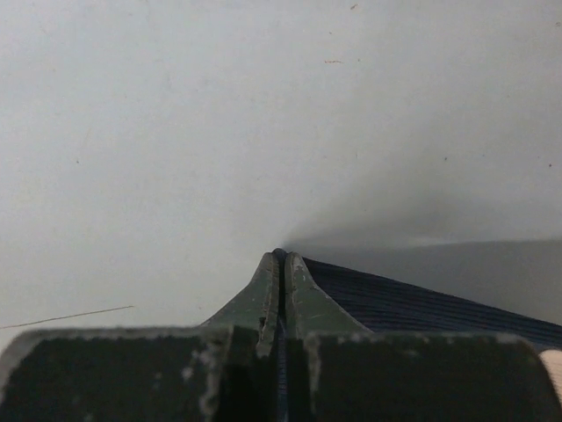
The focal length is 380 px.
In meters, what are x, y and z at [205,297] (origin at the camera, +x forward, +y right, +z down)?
(0.158, -0.032, 0.036)

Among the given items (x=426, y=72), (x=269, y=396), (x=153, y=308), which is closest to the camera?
(x=269, y=396)

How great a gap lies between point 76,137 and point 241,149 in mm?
64

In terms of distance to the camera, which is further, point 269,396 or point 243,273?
point 243,273

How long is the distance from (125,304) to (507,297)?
160 mm

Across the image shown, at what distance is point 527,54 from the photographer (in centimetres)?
13.3

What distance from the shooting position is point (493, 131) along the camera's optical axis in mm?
139

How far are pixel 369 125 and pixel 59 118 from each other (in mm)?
118

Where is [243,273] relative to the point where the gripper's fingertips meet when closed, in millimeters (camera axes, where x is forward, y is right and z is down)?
(6, -16, 8)

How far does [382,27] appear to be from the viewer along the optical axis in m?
0.133

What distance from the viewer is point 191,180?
14.8 centimetres

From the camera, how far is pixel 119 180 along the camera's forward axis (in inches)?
5.87

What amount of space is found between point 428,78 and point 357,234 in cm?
6.3

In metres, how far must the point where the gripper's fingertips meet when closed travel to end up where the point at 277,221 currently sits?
0.014

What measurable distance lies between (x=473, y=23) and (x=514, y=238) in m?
0.083

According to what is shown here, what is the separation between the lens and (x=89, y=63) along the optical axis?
0.458 feet

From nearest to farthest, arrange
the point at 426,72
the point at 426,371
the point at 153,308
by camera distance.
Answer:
the point at 426,371 < the point at 426,72 < the point at 153,308

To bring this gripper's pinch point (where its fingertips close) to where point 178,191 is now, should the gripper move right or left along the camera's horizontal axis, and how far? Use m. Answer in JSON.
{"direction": "left", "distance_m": 0.041}

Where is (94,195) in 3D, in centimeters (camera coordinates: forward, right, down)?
(15.1, -7.4, -0.6)

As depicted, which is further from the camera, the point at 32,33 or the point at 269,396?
the point at 32,33

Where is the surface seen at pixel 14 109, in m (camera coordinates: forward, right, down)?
(0.144, -0.102, -0.039)

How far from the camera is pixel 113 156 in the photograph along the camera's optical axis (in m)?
0.147

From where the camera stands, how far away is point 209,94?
140 millimetres

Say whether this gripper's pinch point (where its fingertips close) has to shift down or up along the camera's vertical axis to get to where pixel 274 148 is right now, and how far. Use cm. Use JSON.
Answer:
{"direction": "up", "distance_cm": 4.2}

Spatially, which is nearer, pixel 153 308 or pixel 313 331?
pixel 313 331

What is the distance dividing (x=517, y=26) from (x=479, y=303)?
0.106 m

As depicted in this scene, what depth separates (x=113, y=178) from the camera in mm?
149
